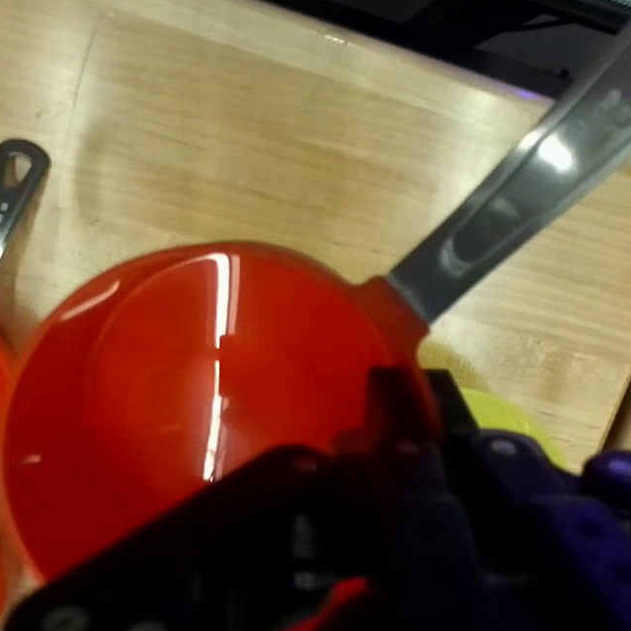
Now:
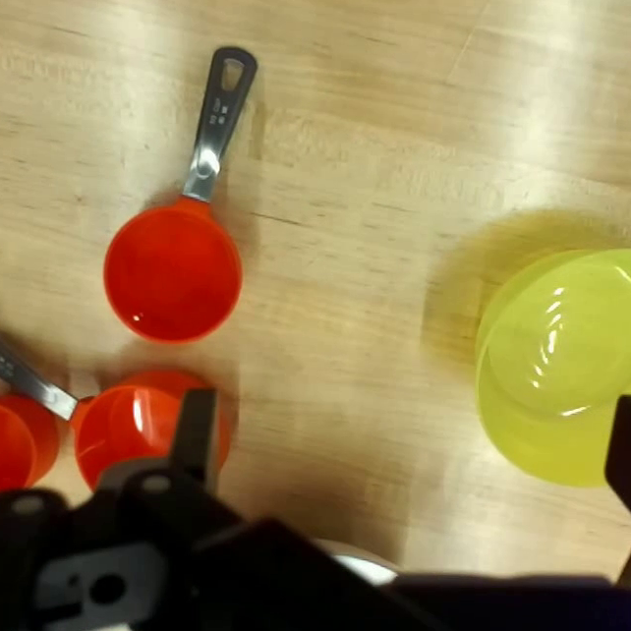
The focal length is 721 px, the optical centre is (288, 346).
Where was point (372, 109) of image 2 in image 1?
[182, 216]
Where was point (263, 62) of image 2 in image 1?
[57, 158]
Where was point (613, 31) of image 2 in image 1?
[439, 152]
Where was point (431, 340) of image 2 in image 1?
hidden
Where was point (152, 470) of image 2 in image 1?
on the gripper
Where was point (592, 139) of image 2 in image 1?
hidden
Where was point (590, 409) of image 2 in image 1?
hidden
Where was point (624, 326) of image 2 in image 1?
hidden
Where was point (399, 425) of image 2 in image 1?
hidden
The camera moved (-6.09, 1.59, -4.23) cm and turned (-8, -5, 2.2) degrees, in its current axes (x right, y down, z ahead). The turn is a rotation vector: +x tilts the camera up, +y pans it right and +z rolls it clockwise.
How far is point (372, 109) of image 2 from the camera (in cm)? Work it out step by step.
In image 1: (182, 216)
Lens distortion: small
Corrected for the turn = (182, 216) rotated by (8, 5, -2.2) degrees = (236, 114)
Parallax in x = 236 - 372 = -136 px
Pixels from centre = 236 - 288 = -52 px
Depth = (focal length × move right - pixels from centre × move ahead) / parallax = (721 × (-6.09) - (-52) × (-4.23)) / (-136) = (-4390.89 - 219.96) / (-136) = -4610.85 / (-136) = 33.9 cm
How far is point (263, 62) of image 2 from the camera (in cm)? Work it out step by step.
In image 1: (57, 158)
Lens distortion: small
Corrected for the turn = (57, 158) rotated by (8, 5, -2.2) degrees = (107, 60)
Parallax in x = 107 - 263 = -156 px
Pixels from centre = 107 - 288 = -181 px
Depth = (focal length × move right - pixels from centre × move ahead) / parallax = (721 × (-6.09) - (-181) × (-4.23)) / (-156) = (-4390.89 - 765.63) / (-156) = -5156.52 / (-156) = 33.1 cm
